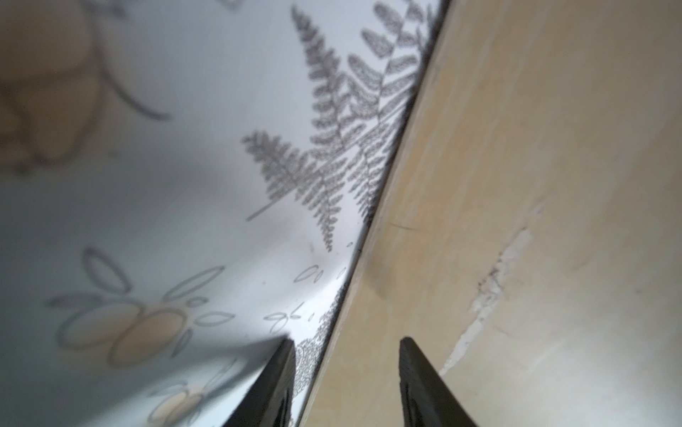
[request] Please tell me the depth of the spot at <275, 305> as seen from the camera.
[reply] Around 7.2 cm.
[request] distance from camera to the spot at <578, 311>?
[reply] That's 9.1 cm.
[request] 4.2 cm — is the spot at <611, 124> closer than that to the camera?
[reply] No
